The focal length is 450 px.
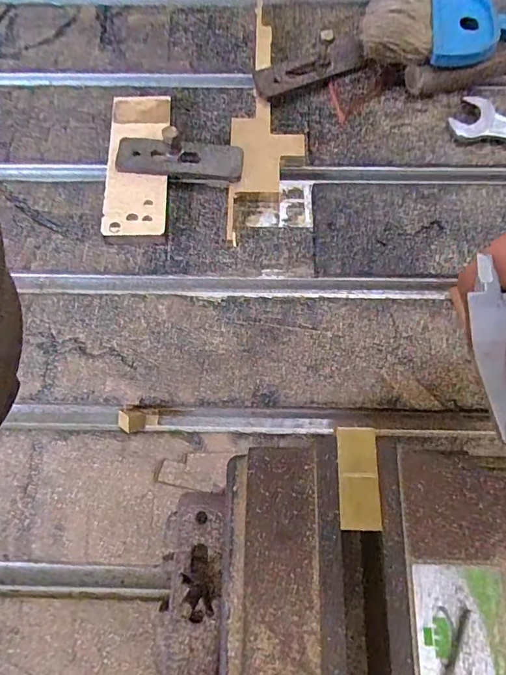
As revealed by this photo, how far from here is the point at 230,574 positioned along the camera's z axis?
18.4 cm

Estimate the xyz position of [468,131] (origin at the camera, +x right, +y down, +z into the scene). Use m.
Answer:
(0.175, -0.167, 0.366)

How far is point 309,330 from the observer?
1.062ft

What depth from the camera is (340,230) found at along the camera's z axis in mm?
348

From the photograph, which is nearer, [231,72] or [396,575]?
[396,575]

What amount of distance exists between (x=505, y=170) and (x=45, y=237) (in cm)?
37.4

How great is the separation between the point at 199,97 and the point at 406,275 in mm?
236

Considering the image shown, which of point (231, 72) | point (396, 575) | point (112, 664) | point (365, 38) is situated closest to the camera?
point (396, 575)

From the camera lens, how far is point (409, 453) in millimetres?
194

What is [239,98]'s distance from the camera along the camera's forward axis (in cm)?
39.3

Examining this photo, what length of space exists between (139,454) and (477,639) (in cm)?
20.7

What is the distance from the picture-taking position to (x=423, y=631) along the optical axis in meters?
0.172

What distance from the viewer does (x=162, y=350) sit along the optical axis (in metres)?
0.320

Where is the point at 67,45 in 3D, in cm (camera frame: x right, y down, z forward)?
(-17.0, -26.8, 41.4)

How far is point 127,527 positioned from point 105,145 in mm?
297

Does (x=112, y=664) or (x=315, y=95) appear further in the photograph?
(x=315, y=95)

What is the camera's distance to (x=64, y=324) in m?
0.328

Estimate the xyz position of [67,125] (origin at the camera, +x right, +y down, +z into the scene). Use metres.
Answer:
(-0.158, -0.181, 0.384)

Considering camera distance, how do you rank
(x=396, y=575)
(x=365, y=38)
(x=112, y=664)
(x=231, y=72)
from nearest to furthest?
1. (x=396, y=575)
2. (x=112, y=664)
3. (x=365, y=38)
4. (x=231, y=72)

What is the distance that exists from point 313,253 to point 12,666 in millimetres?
326

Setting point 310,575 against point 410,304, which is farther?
point 410,304

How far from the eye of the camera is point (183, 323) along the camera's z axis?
1.073 feet

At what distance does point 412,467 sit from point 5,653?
257 mm
